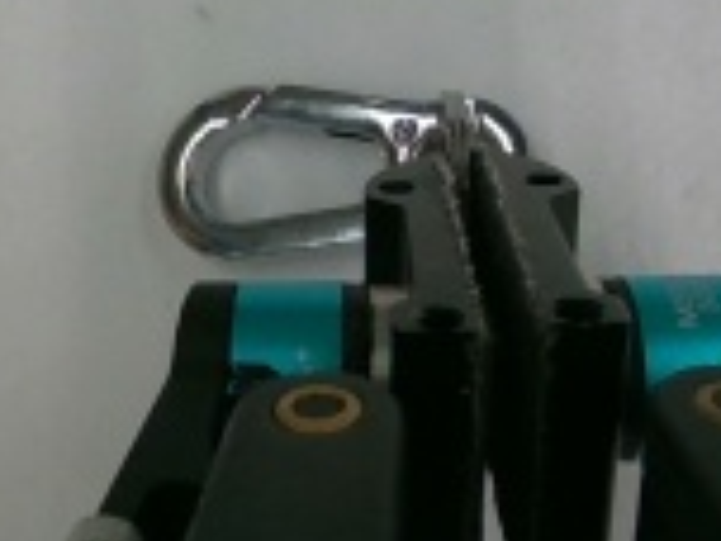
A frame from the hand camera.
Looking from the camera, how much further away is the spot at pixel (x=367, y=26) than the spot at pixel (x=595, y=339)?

2.4 inches

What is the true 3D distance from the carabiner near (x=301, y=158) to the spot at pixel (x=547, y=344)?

2.7 inches

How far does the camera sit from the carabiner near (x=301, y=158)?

5.5 inches

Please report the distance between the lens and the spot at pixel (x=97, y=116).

5.7 inches

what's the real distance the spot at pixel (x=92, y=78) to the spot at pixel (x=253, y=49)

0.9 inches

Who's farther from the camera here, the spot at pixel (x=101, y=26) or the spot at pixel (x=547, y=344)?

The spot at pixel (x=101, y=26)

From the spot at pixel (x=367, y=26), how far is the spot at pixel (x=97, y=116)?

1.6 inches

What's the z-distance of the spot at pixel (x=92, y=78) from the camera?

5.7 inches

